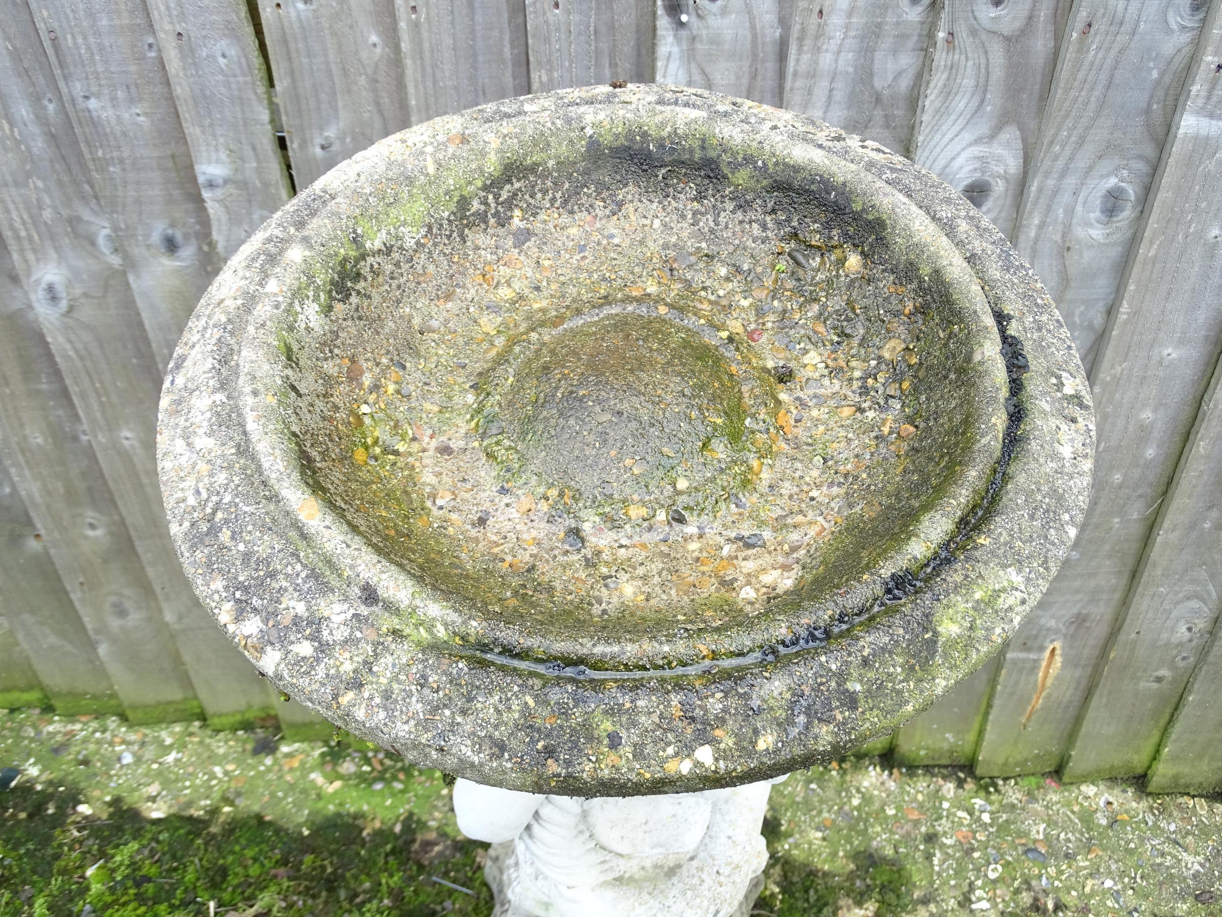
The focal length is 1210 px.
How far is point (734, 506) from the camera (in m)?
0.571
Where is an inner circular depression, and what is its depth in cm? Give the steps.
Location: (639, 407)
Opposite edges: (287, 397), (996, 412)
Apparent size = √((996 − 287)² + (412 − 397)²) = 709 px
True size ≈ 34.0 cm
Distance = focal length × true size ÷ apparent size = 1210 × 34.0 ÷ 709 = 58.0 cm
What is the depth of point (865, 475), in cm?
57.0
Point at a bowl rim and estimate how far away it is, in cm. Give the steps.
Location: (576, 702)
Opposite edges: (180, 541), (1074, 533)
Apparent size = √((1074 − 180)² + (541 − 533)²) = 894 px
True size ≈ 34.6 cm
Distance = focal length × true size ÷ apparent size = 1210 × 34.6 ÷ 894 = 46.8 cm
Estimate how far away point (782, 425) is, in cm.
59.8
